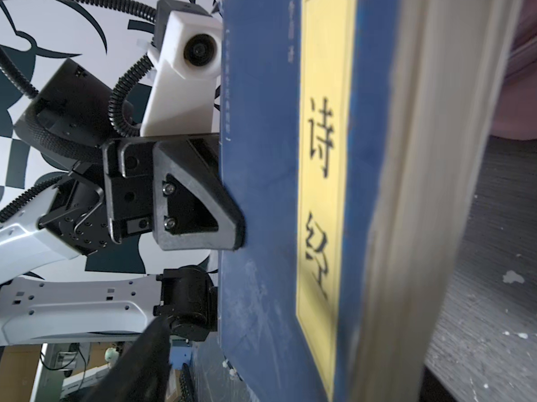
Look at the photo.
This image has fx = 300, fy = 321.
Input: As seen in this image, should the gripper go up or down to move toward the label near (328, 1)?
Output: up
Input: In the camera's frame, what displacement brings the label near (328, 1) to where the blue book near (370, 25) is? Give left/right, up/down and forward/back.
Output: right 0.4 cm, down 1.0 cm, back 1.4 cm
